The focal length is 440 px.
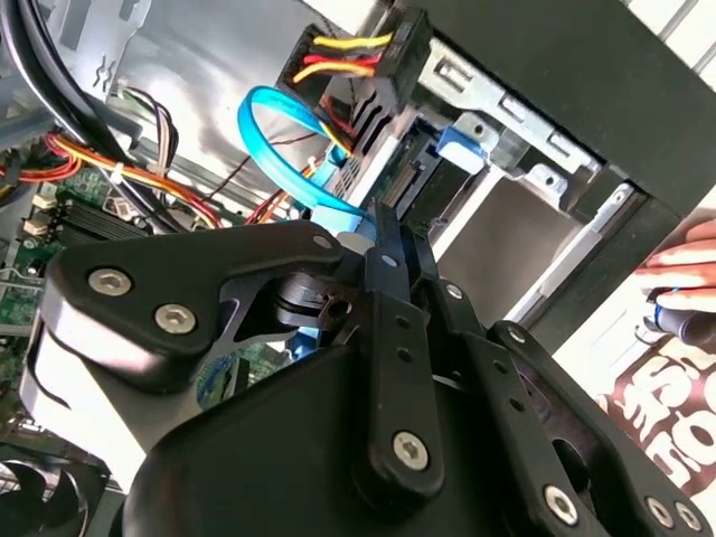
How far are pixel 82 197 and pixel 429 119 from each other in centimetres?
24.7

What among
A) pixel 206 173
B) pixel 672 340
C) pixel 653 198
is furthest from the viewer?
pixel 672 340

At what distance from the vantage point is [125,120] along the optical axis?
28.4 cm

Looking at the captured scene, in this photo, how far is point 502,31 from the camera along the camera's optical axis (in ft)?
0.413

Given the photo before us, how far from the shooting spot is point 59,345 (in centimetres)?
6.9

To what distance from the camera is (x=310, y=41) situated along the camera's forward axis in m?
0.142

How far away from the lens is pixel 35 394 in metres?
0.077

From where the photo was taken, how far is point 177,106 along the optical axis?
287mm

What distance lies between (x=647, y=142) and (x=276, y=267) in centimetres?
13.1

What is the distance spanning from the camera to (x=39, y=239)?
0.298 metres

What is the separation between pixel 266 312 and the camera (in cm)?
11.1

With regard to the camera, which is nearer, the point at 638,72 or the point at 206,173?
the point at 638,72

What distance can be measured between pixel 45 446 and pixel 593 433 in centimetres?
39.7

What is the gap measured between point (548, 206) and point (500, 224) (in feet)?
0.133

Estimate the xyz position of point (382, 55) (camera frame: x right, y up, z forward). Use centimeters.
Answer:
(0.7, 5.7, 11.9)

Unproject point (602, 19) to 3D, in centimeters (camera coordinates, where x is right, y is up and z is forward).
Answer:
(7.2, 7.2, 12.7)

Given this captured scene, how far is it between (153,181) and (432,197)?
0.131 metres

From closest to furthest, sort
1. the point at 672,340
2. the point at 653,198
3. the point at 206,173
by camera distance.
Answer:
1. the point at 653,198
2. the point at 206,173
3. the point at 672,340

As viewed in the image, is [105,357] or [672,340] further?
[672,340]

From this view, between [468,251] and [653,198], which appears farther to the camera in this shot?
[468,251]

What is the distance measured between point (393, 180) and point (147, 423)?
0.421ft

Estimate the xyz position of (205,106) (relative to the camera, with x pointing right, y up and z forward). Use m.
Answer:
(-0.099, 0.105, 0.289)

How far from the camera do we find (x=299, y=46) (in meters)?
0.143
